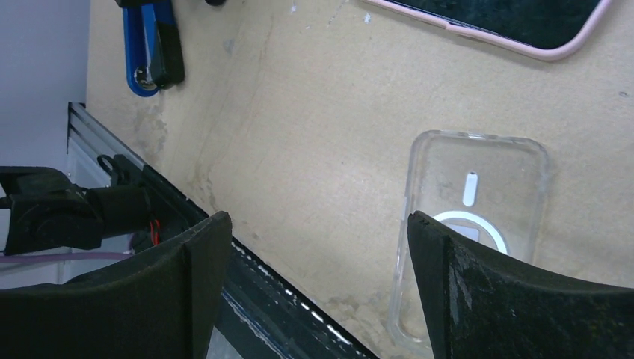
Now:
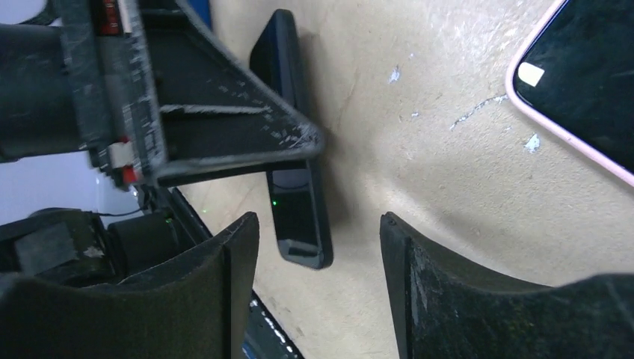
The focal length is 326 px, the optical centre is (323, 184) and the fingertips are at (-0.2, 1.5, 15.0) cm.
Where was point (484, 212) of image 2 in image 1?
[353, 71]
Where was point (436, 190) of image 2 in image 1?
[326, 70]
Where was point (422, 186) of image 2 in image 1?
[318, 71]
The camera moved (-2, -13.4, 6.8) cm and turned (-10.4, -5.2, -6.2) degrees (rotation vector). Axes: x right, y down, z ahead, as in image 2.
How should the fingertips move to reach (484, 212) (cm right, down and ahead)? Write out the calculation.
Same point in image 1: (353, 71)
Lens distortion: small
Without the rotation = (353, 71) rotated by (10.4, 5.2, 6.2) degrees = (404, 3)
Parallax in y = 3 − 212 = -209 px
Pixels from centre = 3 − 184 = -181 px
Depth = (focal length × move down − pixels from centre × move ahead) ÷ parallax = (326 × (-13.4) − (-181) × 6.8) ÷ (-209) = (-4368.4 − (-1230.8)) ÷ (-209) = -3137.6 ÷ (-209) = 15.0 cm
Right of the camera = (x − centre x) × depth ÷ focal length = (484 − 323) × 15.0 ÷ 326 = 7.4 cm
Down from the camera = (y − centre y) × depth ÷ focal length = (212 − 184) × 15.0 ÷ 326 = 1.3 cm
From the fingertips = (right, down, depth) − fingertips = (7.4, 1.3, 15.0) − (-0.2, 1.5, 15.0) = (7.6, -0.2, 0.0) cm
If I closed now, would that point be between the fingertips? no
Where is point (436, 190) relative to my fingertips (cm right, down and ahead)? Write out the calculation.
Same point in image 1: (326, 70)
Lens distortion: small
Without the rotation = (326, 70) rotated by (10.4, 5.2, 6.2) degrees = (374, 0)
Parallax in y = 0 − 190 = -190 px
Pixels from centre = 0 − 184 = -184 px
Depth = (focal length × move down − pixels from centre × move ahead) ÷ parallax = (326 × (-13.4) − (-184) × 6.8) ÷ (-190) = (-4368.4 − (-1251.2)) ÷ (-190) = -3117.2 ÷ (-190) = 16.4 cm
Right of the camera = (x − centre x) × depth ÷ focal length = (436 − 323) × 16.4 ÷ 326 = 5.7 cm
Down from the camera = (y − centre y) × depth ÷ focal length = (190 − 184) × 16.4 ÷ 326 = 0.3 cm
From the fingertips = (right, down, depth) − fingertips = (5.7, 0.3, 16.4) − (-0.2, 1.5, 15.0) = (5.9, -1.2, 1.4) cm
If I closed now, would that point be between the fingertips? no
